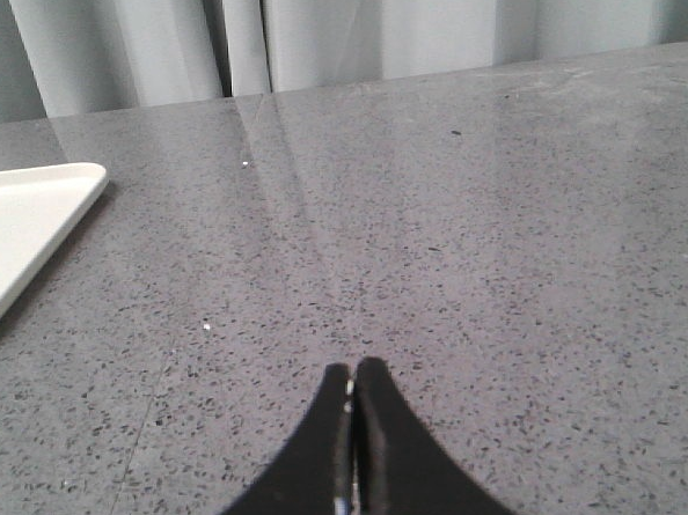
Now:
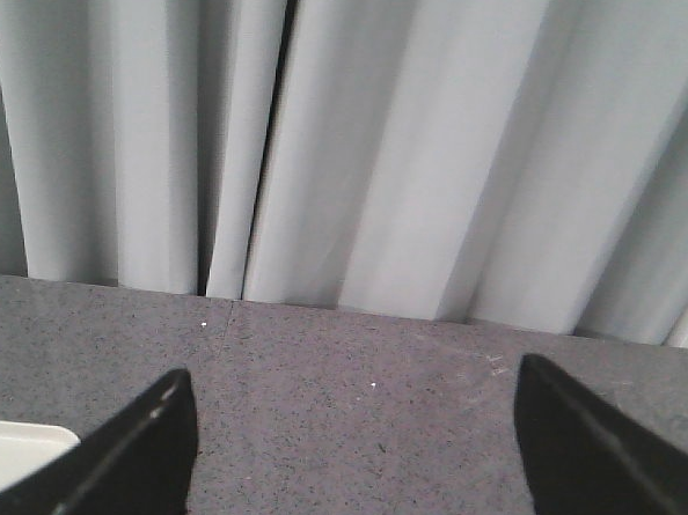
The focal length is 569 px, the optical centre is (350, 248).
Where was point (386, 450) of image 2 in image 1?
[462, 135]
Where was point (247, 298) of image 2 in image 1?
[277, 89]
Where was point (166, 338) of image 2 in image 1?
[194, 123]
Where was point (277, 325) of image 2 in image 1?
[314, 98]
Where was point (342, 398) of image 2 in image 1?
[400, 119]
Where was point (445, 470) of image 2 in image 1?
[540, 132]
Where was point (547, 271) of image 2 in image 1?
out of view
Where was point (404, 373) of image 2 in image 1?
[469, 95]
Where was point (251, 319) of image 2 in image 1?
[285, 100]
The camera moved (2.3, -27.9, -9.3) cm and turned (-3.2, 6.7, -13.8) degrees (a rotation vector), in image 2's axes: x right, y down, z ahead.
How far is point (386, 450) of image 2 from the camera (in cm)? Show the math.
Match in image 1: (462, 135)
Lens distortion: small
With the camera's turn undone = (462, 135) rotated by (3.2, -6.7, 13.8) degrees = (423, 126)
Parallax in y = 126 − 450 = -324 px
Pixels from centre = 126 − 248 = -122 px
Depth = (focal length × move down − pixels from centre × move ahead) / parallax = (569 × (-27.9) − (-122) × (-9.3)) / (-324) = (-15875.1 − 1134.6) / (-324) = -17009.7 / (-324) = 52.5 cm
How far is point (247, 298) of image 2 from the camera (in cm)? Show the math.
Match in image 1: (277, 89)
Lens distortion: small
With the camera's turn undone = (277, 89) rotated by (3.2, -6.7, 13.8) degrees = (253, 30)
Parallax in y = 30 − 298 = -268 px
Pixels from centre = 30 − 248 = -218 px
Depth = (focal length × move down − pixels from centre × move ahead) / parallax = (569 × (-27.9) − (-218) × (-9.3)) / (-268) = (-15875.1 − 2027.4) / (-268) = -17902.5 / (-268) = 66.8 cm
